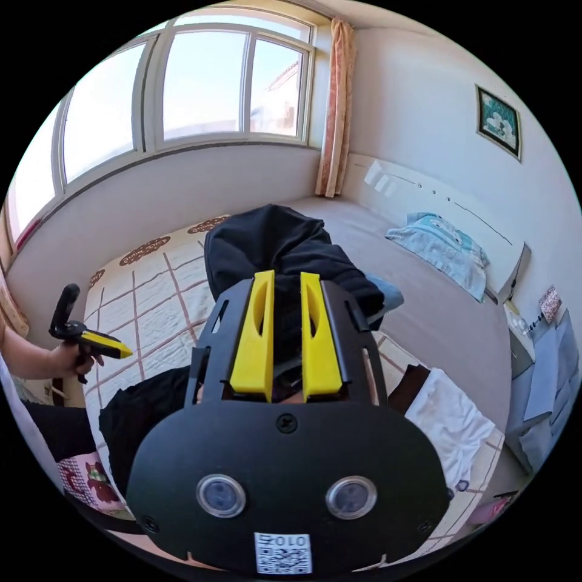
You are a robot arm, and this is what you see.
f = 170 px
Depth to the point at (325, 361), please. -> 6.8 centimetres
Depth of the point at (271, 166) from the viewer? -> 108.1 centimetres
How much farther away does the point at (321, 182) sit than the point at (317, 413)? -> 135.4 centimetres
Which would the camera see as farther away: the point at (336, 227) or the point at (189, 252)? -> The point at (336, 227)
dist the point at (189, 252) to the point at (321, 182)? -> 136.7 centimetres
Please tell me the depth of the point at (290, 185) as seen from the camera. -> 128.5 centimetres
